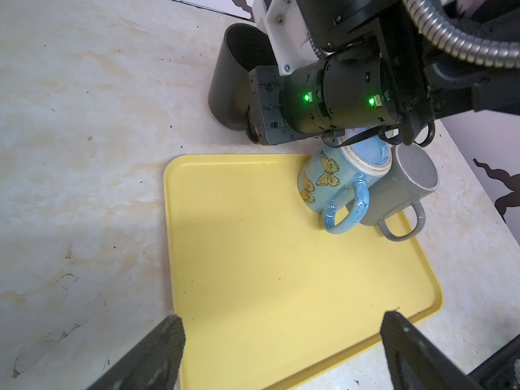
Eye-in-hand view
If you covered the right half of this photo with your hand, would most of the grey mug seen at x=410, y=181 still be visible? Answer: No.
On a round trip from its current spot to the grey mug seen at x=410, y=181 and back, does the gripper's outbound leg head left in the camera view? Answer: No.
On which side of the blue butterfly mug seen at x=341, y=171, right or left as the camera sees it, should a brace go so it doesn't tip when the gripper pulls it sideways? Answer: Left.
